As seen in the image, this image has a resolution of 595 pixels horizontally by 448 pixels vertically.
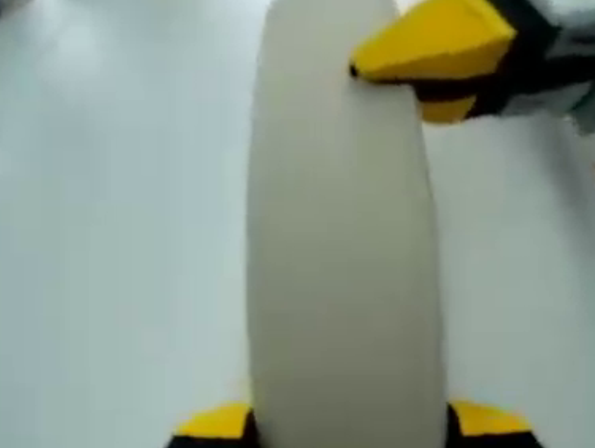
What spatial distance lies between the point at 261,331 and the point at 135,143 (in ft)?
0.505

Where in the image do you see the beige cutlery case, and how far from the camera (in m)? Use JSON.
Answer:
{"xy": [345, 280], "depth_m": 0.085}

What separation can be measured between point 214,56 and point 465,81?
193mm

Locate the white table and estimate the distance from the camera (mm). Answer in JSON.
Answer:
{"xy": [75, 280], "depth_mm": 146}

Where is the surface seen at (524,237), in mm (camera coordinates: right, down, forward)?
(122, 5, 150)

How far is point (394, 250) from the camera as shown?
0.272 feet

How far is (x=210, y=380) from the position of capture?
124mm

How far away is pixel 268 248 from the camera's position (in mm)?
94

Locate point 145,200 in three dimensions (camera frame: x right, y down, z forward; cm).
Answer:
(-8.2, -1.4, 16.5)

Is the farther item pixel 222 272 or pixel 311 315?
pixel 222 272

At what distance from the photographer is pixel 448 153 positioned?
17.5 cm

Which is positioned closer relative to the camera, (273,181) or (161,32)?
(273,181)

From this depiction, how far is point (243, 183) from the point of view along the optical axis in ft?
0.549

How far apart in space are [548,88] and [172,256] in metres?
0.181

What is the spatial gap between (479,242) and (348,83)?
10.8 cm

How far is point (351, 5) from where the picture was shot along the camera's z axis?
102mm

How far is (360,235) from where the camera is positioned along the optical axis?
8.6 cm

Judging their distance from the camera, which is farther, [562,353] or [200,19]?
[200,19]

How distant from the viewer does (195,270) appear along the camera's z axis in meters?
0.147
